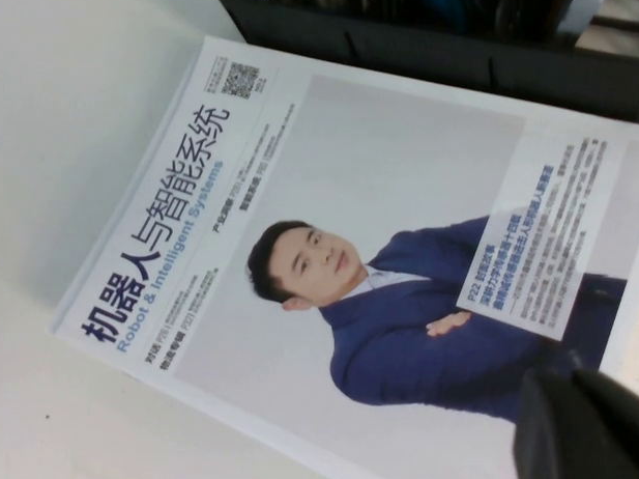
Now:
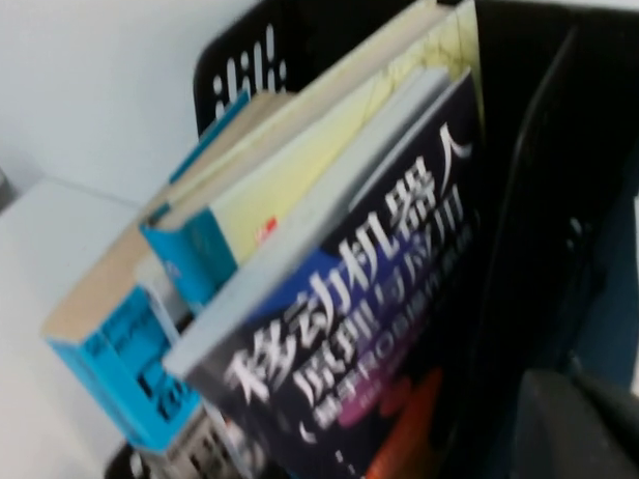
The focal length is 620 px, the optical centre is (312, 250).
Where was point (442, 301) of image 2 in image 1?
out of view
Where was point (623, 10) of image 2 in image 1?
out of view
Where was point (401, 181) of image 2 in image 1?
out of view
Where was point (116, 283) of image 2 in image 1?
out of view
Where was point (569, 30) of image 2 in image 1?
out of view
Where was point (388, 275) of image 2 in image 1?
out of view
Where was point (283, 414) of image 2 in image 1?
out of view
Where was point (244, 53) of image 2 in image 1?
out of view
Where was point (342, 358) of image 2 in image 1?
out of view
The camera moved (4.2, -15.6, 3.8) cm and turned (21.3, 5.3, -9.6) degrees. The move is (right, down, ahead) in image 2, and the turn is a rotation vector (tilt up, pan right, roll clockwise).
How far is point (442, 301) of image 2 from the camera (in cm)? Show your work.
Same point in image 1: out of view, so can't triangulate
Depth by eye ≈ 31.4 cm
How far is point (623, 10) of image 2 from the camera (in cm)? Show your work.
Same point in image 1: out of view, so can't triangulate
Depth by eye ≈ 27.2 cm
